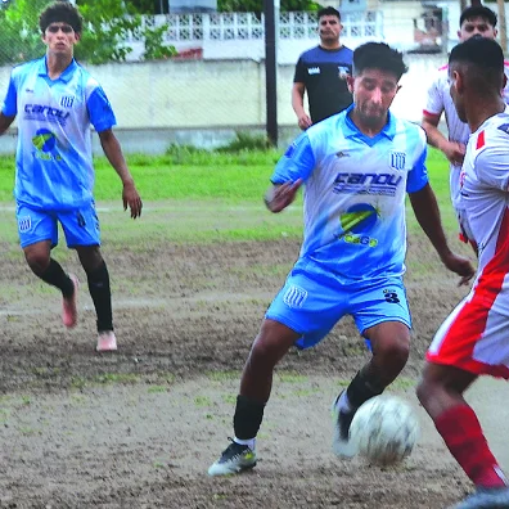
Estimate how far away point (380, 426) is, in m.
10.29
